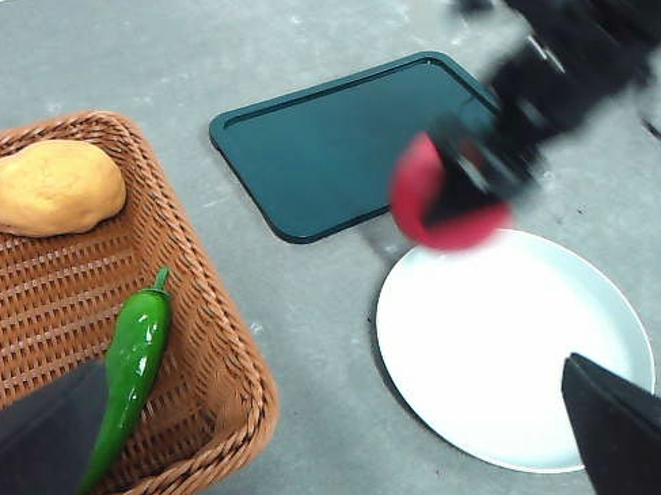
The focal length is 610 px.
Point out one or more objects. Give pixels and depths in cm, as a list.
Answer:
- tomato (413,191): 40.7 cm
- plate (516,362): 42.5 cm
- green pepper (132,362): 36.5 cm

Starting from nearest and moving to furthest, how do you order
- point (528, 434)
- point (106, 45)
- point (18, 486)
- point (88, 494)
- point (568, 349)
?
point (18, 486) < point (88, 494) < point (528, 434) < point (568, 349) < point (106, 45)

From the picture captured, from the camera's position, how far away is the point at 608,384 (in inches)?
4.14

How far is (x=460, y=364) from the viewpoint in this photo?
0.422 metres

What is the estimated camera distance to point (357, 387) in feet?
1.341

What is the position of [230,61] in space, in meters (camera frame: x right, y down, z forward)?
(-0.102, -0.189, 0.622)

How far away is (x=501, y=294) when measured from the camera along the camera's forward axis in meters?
0.459

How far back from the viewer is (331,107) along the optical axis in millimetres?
582

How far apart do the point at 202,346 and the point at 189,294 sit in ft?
0.110

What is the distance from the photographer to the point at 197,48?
632 mm

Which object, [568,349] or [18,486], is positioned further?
[568,349]

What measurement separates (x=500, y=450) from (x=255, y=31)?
0.486 metres

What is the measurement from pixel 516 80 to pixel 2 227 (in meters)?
0.343

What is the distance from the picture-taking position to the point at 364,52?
0.650 metres

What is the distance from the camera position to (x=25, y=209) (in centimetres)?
40.6

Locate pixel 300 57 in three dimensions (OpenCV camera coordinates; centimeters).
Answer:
(-3.1, -19.8, 63.4)

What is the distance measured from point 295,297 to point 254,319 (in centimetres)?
3.4

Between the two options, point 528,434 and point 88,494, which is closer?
point 88,494
